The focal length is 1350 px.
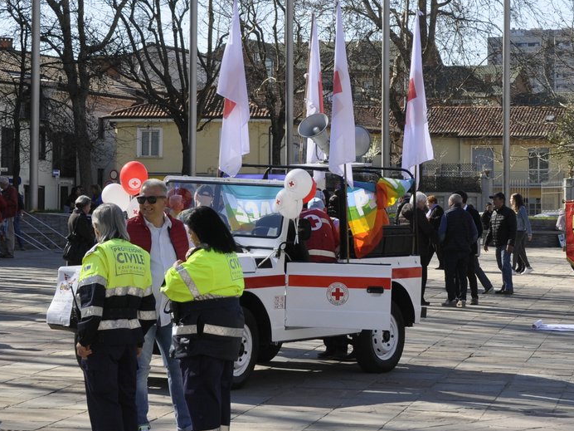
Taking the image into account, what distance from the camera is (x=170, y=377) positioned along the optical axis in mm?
9669

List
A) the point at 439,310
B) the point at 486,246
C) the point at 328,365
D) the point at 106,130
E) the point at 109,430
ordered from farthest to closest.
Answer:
the point at 106,130, the point at 486,246, the point at 439,310, the point at 328,365, the point at 109,430

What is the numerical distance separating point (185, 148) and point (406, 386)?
106ft

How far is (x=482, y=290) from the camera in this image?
26293mm

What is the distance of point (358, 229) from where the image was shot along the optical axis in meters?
13.9

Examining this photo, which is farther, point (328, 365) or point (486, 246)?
point (486, 246)

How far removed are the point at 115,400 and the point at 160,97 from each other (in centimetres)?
4161

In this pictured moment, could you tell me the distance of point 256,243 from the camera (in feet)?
41.6

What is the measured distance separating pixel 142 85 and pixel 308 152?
1005 inches

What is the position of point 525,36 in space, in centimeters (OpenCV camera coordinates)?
(878, -655, 4935)

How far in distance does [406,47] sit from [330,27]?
270 cm

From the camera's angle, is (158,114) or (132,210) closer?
(132,210)

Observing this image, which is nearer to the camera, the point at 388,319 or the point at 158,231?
the point at 158,231

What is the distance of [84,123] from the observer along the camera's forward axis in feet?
160

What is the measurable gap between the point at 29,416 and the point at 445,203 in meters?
41.3

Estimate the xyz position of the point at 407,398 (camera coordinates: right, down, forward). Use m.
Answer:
(1.07, 1.61, 12.07)

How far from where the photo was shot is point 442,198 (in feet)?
176

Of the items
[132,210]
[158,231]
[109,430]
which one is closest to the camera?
[109,430]

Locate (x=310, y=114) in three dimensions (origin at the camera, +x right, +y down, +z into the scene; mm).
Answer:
(409, -1747, 23307)

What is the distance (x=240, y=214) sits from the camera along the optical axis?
1311 cm

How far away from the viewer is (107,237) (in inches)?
338

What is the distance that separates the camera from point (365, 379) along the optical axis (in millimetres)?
13321

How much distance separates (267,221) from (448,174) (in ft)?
216
